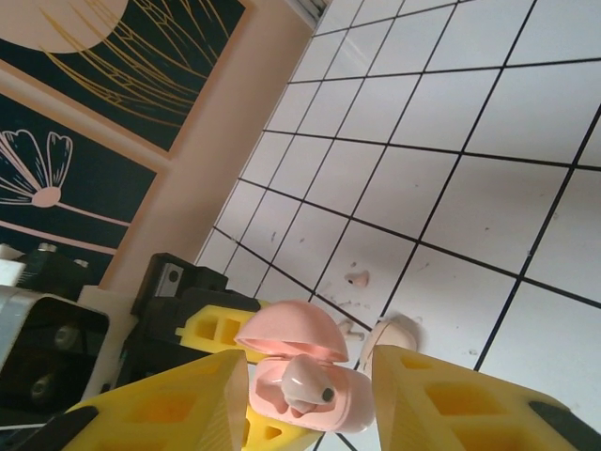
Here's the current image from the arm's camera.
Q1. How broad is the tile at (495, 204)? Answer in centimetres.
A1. Roughly 9.3 cm.

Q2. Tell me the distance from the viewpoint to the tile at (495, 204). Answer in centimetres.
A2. Roughly 32.9 cm.

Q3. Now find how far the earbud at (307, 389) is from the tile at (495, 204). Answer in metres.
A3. Roughly 0.288 m.

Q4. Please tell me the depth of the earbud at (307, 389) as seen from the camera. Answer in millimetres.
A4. Roughly 109 mm.

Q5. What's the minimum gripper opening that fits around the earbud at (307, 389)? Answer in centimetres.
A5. Roughly 1.4 cm.

